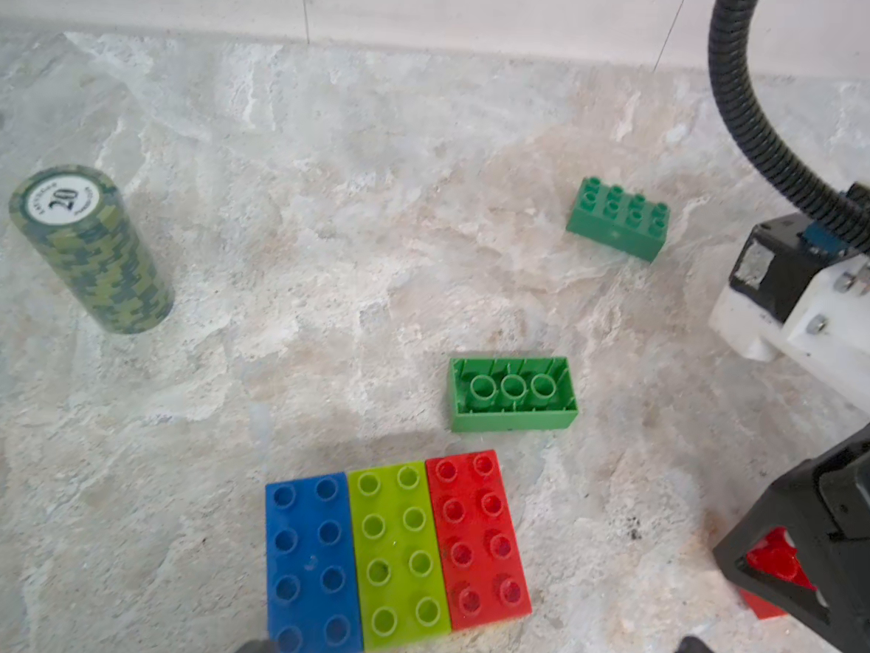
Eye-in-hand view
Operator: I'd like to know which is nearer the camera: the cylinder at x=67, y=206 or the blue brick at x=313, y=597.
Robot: The blue brick
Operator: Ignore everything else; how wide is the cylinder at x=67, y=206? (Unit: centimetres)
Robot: Approximately 3.7 centimetres
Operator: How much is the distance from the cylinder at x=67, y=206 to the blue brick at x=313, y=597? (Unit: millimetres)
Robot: Approximately 180 millimetres
